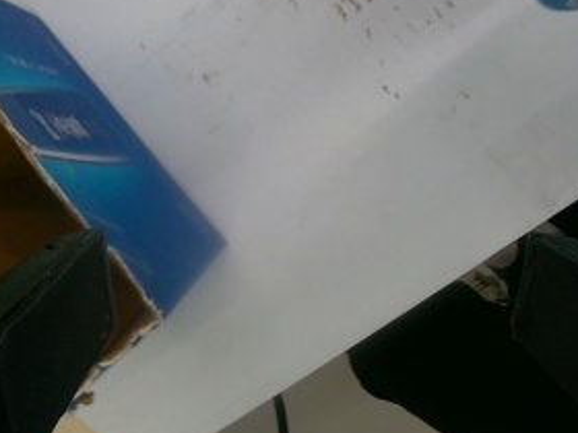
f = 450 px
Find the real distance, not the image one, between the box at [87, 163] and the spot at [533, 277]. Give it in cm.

24 centimeters

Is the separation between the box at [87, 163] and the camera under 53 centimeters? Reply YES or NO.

YES.

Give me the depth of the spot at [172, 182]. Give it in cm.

Close to 37 centimeters.

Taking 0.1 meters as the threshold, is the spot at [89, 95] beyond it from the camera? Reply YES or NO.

YES.

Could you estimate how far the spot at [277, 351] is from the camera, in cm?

Depth: 41 centimeters.

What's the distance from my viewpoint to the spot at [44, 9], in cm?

Depth: 36 centimeters.

